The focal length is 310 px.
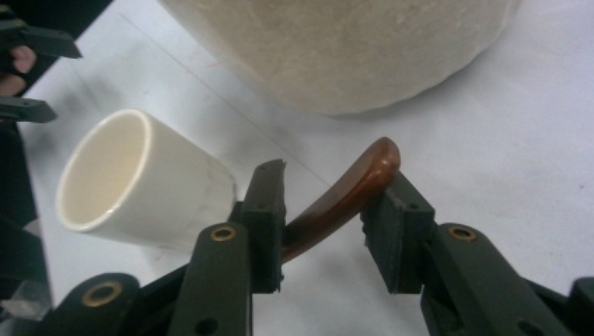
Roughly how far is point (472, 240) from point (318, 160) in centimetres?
11.0

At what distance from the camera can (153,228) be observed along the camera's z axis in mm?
145

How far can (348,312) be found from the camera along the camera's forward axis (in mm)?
134

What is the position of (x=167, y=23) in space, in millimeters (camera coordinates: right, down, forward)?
(-141, -157, 330)

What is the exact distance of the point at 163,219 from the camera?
0.145m

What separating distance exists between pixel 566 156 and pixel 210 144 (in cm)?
19.8

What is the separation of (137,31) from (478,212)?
1.279 ft

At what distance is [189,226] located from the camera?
15.9cm

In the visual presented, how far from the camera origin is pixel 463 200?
0.429ft

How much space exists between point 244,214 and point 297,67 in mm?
69

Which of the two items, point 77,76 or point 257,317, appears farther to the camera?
point 77,76

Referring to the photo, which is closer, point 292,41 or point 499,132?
point 292,41

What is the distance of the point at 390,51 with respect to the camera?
0.364 ft

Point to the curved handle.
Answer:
(350,189)

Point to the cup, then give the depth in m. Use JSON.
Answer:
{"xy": [140, 182], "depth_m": 0.128}

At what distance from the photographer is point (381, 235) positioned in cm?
8.4

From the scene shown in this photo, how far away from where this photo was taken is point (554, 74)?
0.440ft

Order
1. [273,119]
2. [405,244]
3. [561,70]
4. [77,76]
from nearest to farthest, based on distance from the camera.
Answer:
[405,244]
[561,70]
[273,119]
[77,76]

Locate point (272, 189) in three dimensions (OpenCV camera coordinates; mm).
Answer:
(-7, 6, 86)
